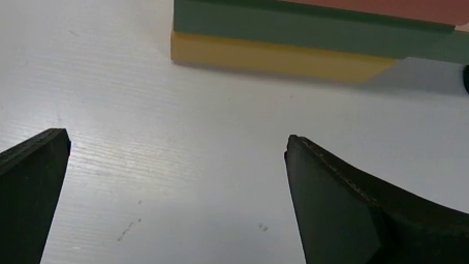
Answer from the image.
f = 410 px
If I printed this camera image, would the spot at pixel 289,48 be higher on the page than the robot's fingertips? Yes.
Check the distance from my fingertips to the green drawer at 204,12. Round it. Around 16 cm to the green drawer at 204,12.
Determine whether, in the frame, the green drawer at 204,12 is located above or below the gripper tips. The green drawer at 204,12 appears above the gripper tips in the frame.
